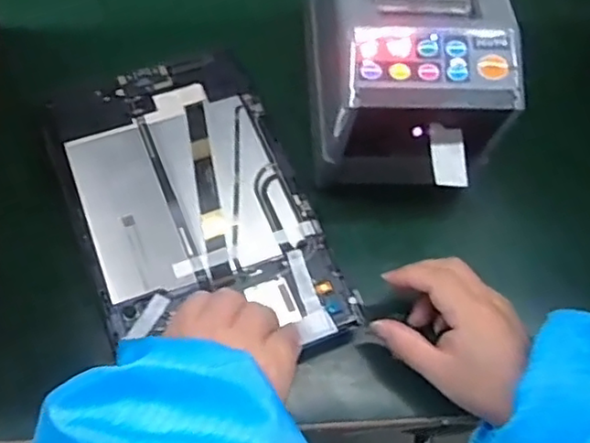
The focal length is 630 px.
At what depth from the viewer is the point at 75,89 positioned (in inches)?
17.87

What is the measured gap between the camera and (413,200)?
1.586ft

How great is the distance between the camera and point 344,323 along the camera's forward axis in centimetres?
39.7

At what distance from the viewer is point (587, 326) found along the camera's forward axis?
14.55 inches

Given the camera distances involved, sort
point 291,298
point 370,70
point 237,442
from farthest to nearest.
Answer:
1. point 291,298
2. point 370,70
3. point 237,442

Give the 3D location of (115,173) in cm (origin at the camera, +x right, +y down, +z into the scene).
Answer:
(-12.5, -3.4, 43.7)

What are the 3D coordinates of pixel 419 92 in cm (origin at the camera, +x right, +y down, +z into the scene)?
(7.1, -7.4, 36.3)

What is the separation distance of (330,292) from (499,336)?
10.6cm

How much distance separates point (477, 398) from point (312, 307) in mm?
111

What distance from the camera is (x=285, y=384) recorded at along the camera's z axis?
0.329 meters

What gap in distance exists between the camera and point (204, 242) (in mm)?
418

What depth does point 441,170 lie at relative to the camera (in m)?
0.385

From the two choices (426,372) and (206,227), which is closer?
(426,372)

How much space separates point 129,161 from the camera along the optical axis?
44.2cm

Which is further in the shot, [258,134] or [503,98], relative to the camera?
[258,134]

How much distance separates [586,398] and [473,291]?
0.082m

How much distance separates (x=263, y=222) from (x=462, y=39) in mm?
170

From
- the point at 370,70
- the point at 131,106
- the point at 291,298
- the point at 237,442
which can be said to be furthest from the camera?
the point at 131,106

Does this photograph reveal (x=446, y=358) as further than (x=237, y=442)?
Yes

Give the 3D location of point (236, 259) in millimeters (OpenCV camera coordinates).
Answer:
(-39, 25, 413)

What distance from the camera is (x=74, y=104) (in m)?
0.451

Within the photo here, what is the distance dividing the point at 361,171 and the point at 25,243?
23.9cm

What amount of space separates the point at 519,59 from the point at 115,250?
27.7cm
